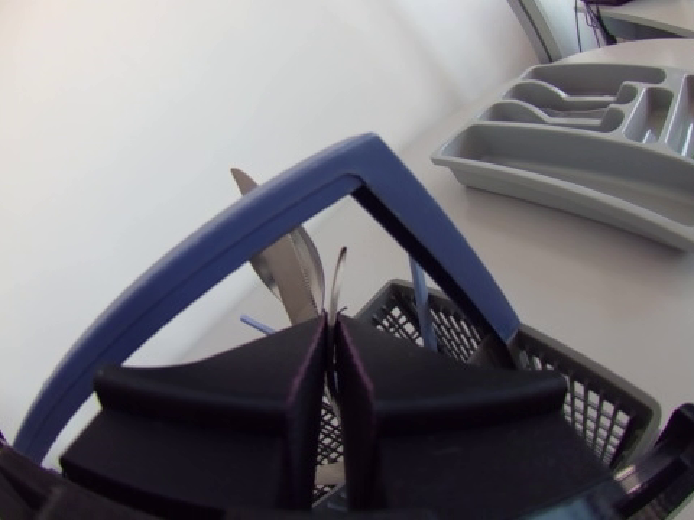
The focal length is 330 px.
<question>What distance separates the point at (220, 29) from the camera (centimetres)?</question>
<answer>48.3</answer>
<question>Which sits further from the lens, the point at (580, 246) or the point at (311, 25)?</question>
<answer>point at (311, 25)</answer>
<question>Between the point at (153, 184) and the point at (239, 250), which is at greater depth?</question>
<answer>point at (153, 184)</answer>
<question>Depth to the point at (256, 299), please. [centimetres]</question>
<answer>58.0</answer>
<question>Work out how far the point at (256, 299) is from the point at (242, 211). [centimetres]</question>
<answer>54.7</answer>
